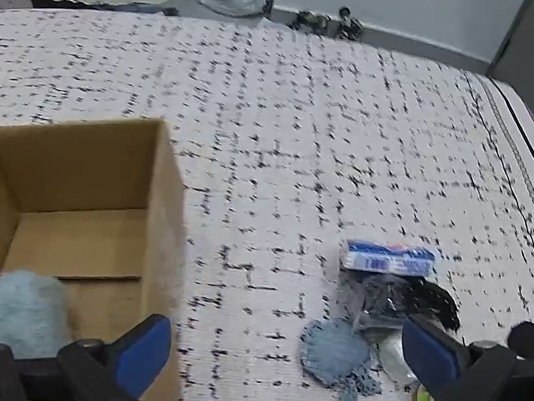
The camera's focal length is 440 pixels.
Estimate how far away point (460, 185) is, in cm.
47.0
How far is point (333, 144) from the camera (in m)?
0.471
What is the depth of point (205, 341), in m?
0.301
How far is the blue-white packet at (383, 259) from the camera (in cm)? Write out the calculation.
True size ≈ 7.4 cm
Edge pixels: (342, 254), (432, 265)
Apparent size = √((432 − 342)² + (265 − 254)²) = 91 px
Distance from the camera = focal length × true size ÷ apparent size = 440 × 7.4 ÷ 91 = 35.8 cm
